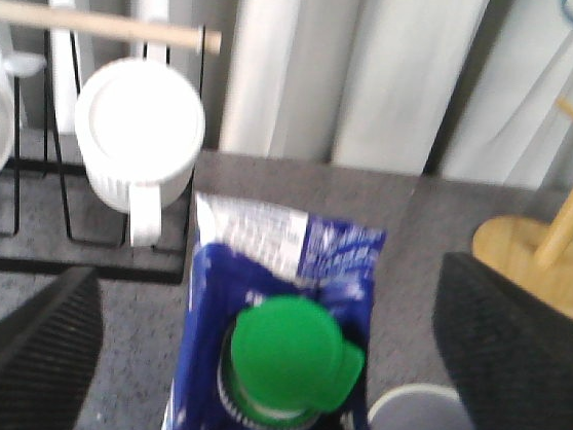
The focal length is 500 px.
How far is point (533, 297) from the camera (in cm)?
8.2
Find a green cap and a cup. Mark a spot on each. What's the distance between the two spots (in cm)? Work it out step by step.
Green cap: at (294, 361), depth ≈ 13.7 cm
Cup: at (139, 109), depth ≈ 30.8 cm
Offset across the image ≈ 12.5 cm
Depth offset = 30.8 - 13.7 = 17.1 cm
Straight-line distance = sqrt(offset across the image^2 + depth offset^2) = sqrt(12.5^2 + 17.1^2) = 21.2 cm
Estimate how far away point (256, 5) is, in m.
0.482
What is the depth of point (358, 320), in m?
0.153
